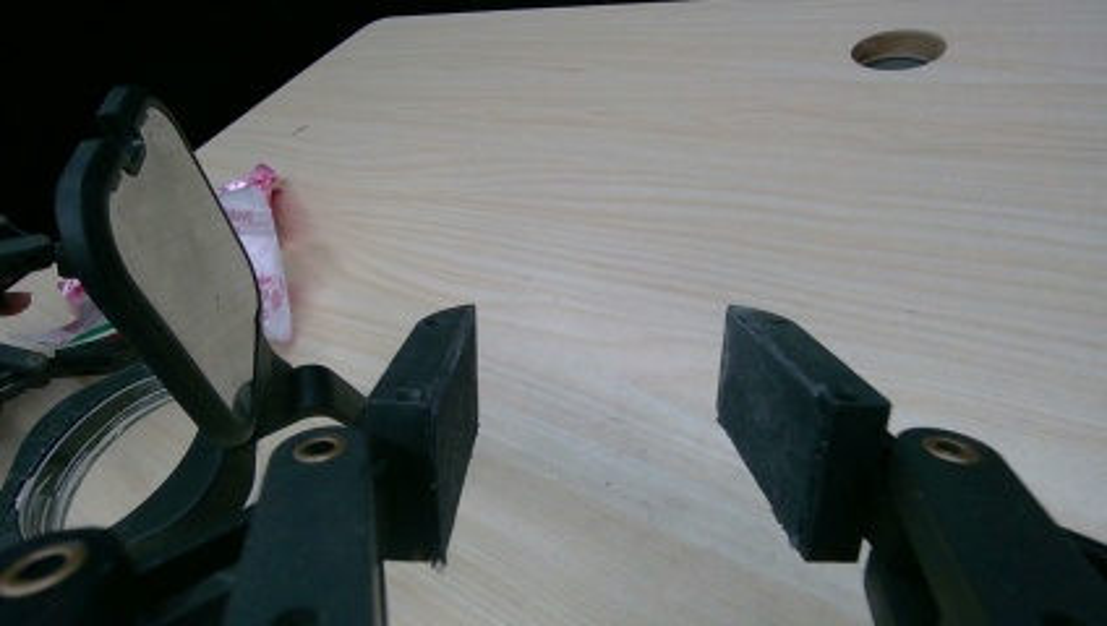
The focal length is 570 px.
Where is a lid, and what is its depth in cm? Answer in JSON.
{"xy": [168, 275], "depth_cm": 11.8}
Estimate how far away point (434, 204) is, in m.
0.360
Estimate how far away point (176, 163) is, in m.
0.140
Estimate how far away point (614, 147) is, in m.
0.350
